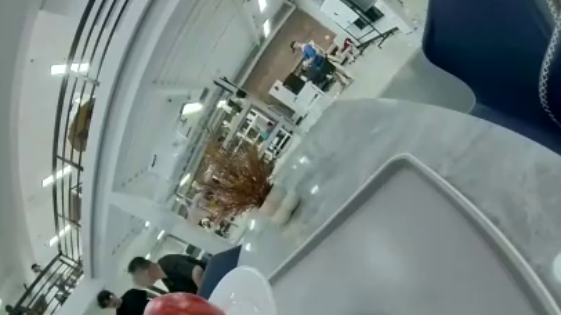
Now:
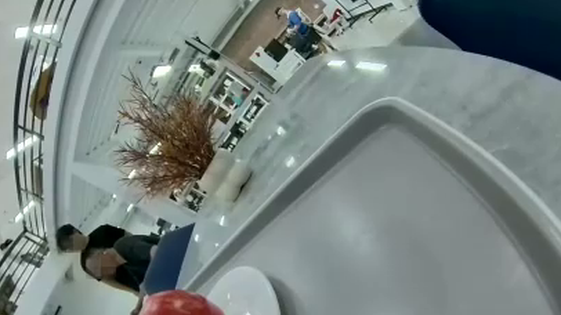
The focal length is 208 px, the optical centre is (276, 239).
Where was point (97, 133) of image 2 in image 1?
[132, 165]
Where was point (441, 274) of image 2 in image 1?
[467, 289]
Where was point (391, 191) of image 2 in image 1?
[425, 226]
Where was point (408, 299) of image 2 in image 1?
[444, 309]
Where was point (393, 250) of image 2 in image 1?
[430, 273]
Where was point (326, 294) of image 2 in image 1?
[377, 312]
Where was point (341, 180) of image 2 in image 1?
[382, 216]
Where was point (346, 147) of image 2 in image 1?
[383, 187]
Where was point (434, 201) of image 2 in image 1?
[459, 233]
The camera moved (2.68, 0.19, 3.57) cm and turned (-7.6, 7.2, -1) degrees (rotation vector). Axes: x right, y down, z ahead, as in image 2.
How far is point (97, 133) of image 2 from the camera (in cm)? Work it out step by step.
Match in image 1: (132, 165)
Lens distortion: too large to triangulate
Estimated depth ≈ 203.4 cm
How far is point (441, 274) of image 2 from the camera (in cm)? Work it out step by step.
Match in image 1: (467, 289)
Lens distortion: too large to triangulate
Estimated depth ≈ 8.1 cm
